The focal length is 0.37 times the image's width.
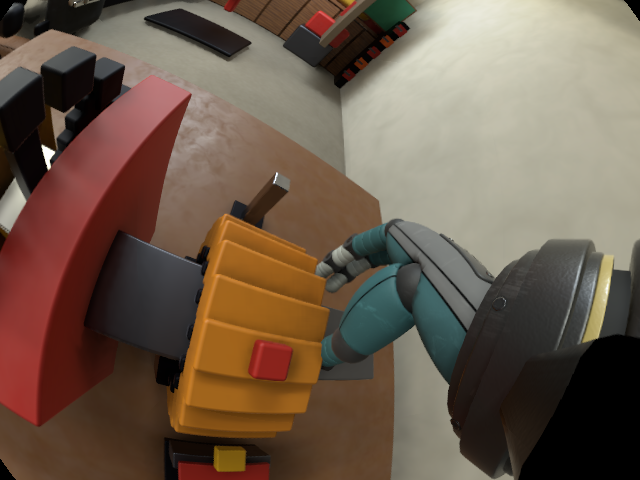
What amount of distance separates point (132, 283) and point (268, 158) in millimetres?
436

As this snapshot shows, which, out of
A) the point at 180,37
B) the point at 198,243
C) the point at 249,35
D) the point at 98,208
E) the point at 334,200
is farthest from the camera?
the point at 249,35

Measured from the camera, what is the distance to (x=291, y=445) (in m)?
0.25

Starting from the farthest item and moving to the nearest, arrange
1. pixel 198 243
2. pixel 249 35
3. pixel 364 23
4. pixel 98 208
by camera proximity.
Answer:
pixel 364 23
pixel 249 35
pixel 198 243
pixel 98 208

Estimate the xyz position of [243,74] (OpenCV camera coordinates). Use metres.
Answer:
(-0.815, -1.764, 1.962)

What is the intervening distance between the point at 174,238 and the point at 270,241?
24.0cm

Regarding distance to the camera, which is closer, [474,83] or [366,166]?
[474,83]

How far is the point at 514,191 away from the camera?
3.002 ft

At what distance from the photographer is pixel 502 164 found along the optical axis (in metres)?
1.01

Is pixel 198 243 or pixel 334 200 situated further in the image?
pixel 334 200

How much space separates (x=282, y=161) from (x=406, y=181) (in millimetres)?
1354

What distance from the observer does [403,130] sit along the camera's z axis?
185.5 centimetres

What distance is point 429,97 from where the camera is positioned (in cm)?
171.0

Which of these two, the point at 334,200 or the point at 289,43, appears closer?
the point at 334,200

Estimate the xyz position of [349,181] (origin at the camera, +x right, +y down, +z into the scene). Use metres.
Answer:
(0.086, -0.171, 0.666)

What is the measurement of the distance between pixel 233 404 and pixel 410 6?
5078 millimetres

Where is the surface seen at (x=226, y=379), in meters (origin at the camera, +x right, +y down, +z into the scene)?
(-0.038, 0.056, 0.077)

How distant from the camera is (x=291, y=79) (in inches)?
103.02

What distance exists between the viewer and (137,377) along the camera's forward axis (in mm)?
179

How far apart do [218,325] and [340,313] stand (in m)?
0.12

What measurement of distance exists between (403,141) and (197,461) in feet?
7.07

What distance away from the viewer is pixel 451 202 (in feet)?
4.08

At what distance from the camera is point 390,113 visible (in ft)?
6.96
